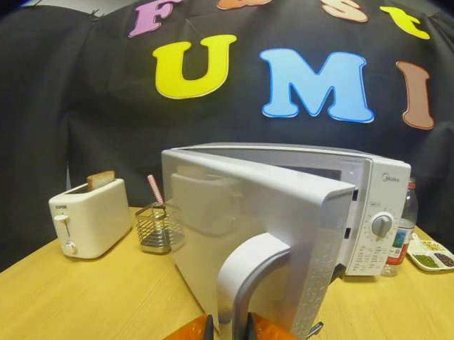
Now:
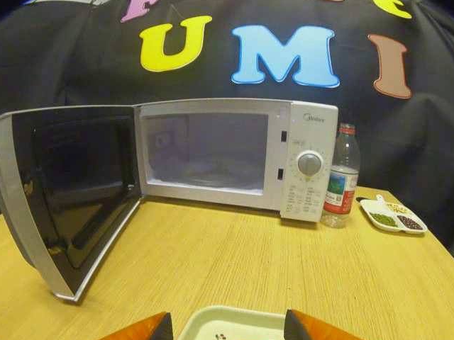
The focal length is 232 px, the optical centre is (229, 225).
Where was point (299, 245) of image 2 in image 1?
[368, 301]
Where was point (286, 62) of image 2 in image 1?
[321, 94]
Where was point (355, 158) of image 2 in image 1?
[413, 210]
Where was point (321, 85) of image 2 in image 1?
[356, 120]
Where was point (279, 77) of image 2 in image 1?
[313, 111]
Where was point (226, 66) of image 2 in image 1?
[256, 96]
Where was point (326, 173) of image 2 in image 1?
[394, 231]
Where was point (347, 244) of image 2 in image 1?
[405, 292]
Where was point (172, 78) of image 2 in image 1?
[194, 107]
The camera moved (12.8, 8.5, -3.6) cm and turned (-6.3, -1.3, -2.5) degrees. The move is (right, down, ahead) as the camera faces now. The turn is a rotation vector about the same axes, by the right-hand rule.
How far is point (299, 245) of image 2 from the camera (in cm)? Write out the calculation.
Match in image 1: (368, 301)
Lens distortion: too large to triangulate
Depth ≈ 37.3 cm
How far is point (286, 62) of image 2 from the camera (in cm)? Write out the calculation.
Match in image 1: (321, 94)
Lens distortion: too large to triangulate
Depth ≈ 53.7 cm
